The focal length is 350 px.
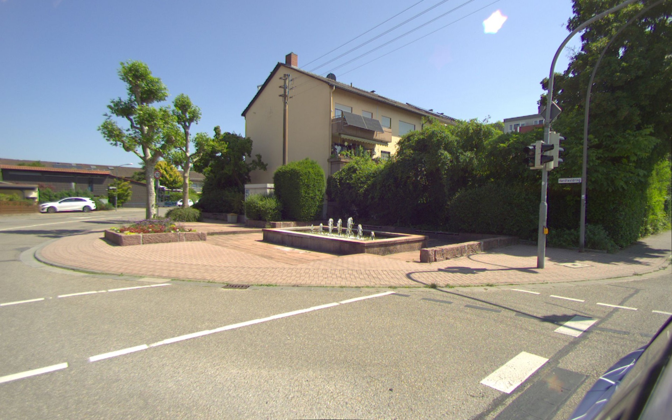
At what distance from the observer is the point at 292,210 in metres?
20.0

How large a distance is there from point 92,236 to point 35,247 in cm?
271

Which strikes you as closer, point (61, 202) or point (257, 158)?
point (257, 158)

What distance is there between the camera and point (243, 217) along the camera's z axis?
24.5 m

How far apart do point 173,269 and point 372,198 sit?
12086mm

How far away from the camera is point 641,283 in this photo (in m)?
7.11

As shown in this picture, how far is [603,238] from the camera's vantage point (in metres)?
11.9

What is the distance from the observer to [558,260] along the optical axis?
972cm

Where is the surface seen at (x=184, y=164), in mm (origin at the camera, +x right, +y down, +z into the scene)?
(-10201, -2780, 24067)

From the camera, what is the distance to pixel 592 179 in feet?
40.1

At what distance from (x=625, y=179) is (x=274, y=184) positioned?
16.8 metres

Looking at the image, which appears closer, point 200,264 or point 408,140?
point 200,264

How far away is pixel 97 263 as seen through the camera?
848 cm

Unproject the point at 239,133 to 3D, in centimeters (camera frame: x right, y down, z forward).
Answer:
(-805, -607, 3029)

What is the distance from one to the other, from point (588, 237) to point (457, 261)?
597 centimetres

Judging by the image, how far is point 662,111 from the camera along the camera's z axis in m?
12.4

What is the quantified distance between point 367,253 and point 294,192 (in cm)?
998

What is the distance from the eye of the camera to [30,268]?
798 cm

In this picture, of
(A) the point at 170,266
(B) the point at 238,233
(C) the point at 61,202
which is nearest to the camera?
(A) the point at 170,266

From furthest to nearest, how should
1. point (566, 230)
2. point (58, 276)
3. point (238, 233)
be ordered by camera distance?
point (238, 233) > point (566, 230) > point (58, 276)

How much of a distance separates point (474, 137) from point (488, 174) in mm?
2892

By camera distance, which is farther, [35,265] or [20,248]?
[20,248]

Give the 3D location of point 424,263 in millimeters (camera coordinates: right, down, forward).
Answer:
(2405, 1418, 8978)
